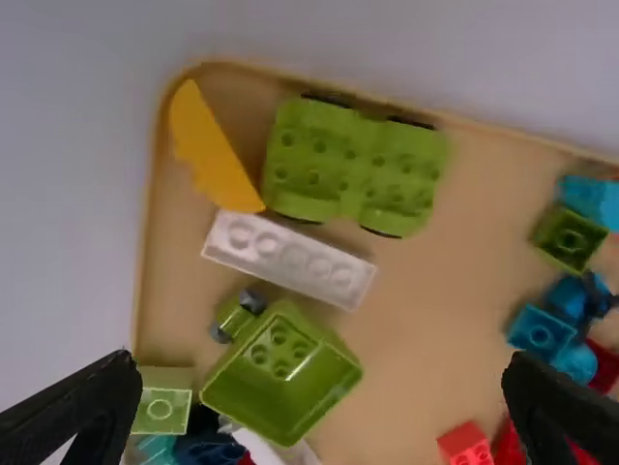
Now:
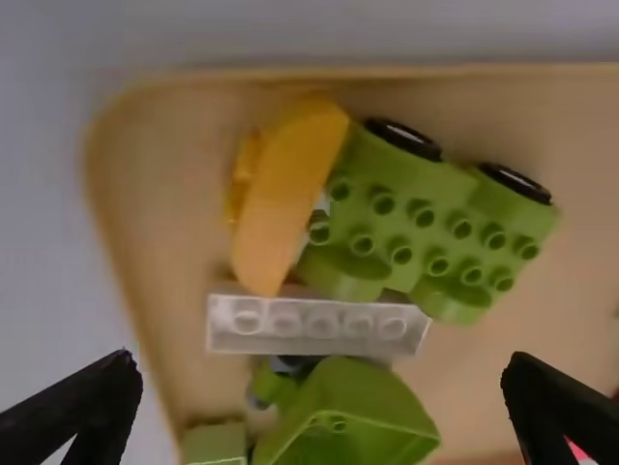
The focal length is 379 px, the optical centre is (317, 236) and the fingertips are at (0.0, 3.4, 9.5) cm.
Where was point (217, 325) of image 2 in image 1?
[214, 238]
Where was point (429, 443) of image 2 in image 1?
[356, 375]
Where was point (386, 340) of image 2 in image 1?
[335, 294]
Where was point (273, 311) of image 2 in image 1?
[258, 241]
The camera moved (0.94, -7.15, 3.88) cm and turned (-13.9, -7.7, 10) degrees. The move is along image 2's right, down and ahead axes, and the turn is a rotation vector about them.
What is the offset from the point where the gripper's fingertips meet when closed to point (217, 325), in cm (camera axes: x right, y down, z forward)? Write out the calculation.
Same point in image 1: (214, 238)
Lens distortion: small
Without the rotation = (214, 238) rotated by (13.9, 7.7, -10) degrees = (259, 160)
Parallax in y = 160 − 325 = -165 px
Pixels from centre = 160 − 236 = -76 px
Depth = (focal length × move down − pixels from centre × move ahead) ÷ parallax = (379 × (-7.15) − (-76) × 3.88) ÷ (-165) = (-2709.85 − (-294.88)) ÷ (-165) = -2414.97 ÷ (-165) = 14.6 cm
Right of the camera = (x − centre x) × depth ÷ focal length = (217 − 317) × 14.6 ÷ 379 = -3.9 cm
Down from the camera = (y − centre y) × depth ÷ focal length = (325 − 236) × 14.6 ÷ 379 = 3.4 cm
Offset = (right, down, depth) − fingertips = (-3.9, 3.4, 14.6) − (0.0, 3.4, 9.5) = (-3.9, 0.0, 5.1) cm
If I closed now, would that point be between the fingertips? no
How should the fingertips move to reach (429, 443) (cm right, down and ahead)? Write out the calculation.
Same point in image 1: (356, 375)
Lens distortion: small
Without the rotation = (356, 375) rotated by (13.9, 7.7, -10) degrees = (420, 267)
Parallax in y = 267 − 443 = -176 px
Pixels from centre = 267 − 236 = 31 px
Depth = (focal length × move down − pixels from centre × move ahead) ÷ parallax = (379 × (-7.15) − 31 × 3.88) ÷ (-176) = (-2709.85 − 120.28) ÷ (-176) = -2830.13 ÷ (-176) = 16.1 cm
Right of the camera = (x − centre x) × depth ÷ focal length = (429 − 317) × 16.1 ÷ 379 = 4.8 cm
Down from the camera = (y − centre y) × depth ÷ focal length = (443 − 236) × 16.1 ÷ 379 = 8.8 cm
Offset = (right, down, depth) − fingertips = (4.8, 8.8, 16.1) − (0.0, 3.4, 9.5) = (4.8, 5.4, 6.6) cm
If I closed now, would that point be between the fingertips? no
